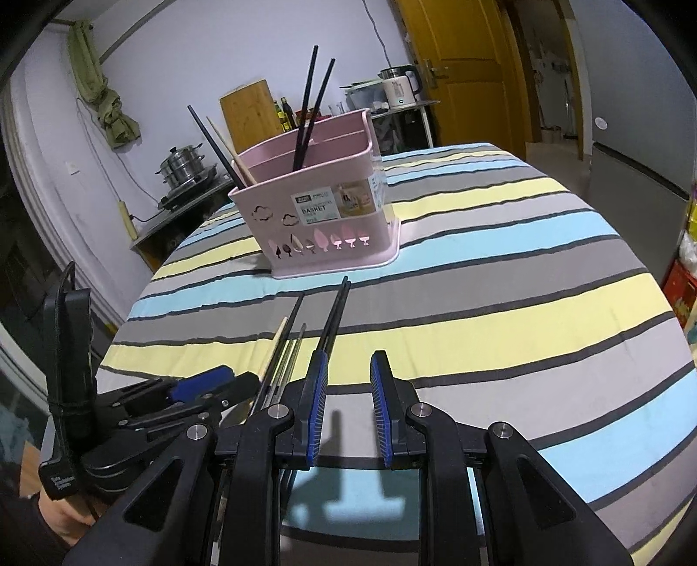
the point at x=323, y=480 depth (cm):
13
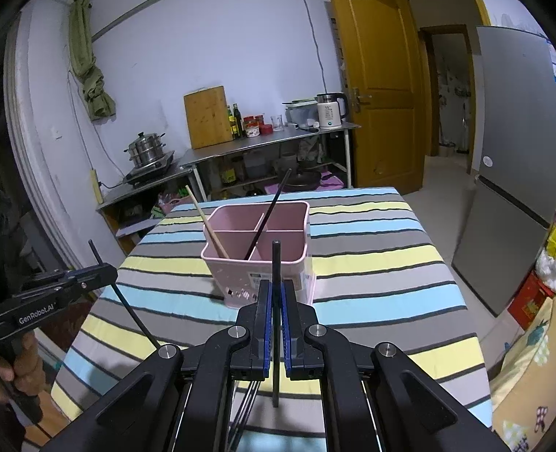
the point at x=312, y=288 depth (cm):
35
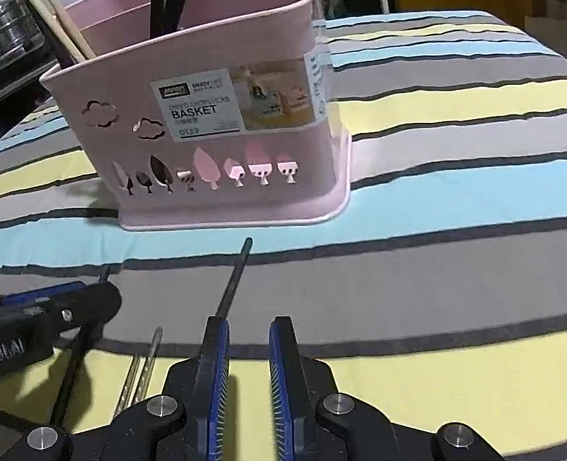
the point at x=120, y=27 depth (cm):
18
